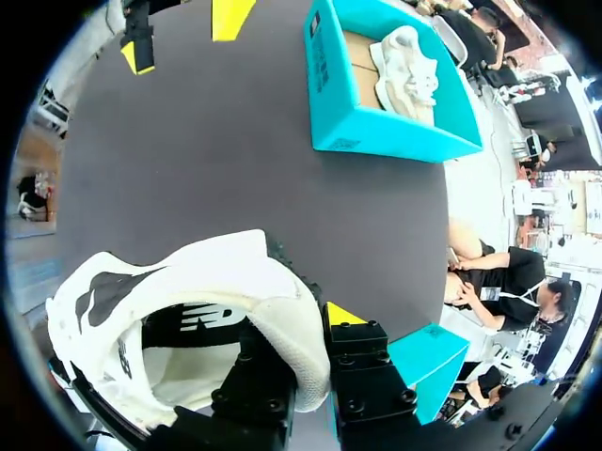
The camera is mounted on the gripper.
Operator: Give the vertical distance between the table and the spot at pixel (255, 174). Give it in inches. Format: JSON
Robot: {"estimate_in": 0.0}
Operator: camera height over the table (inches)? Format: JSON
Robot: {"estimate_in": 11.8}
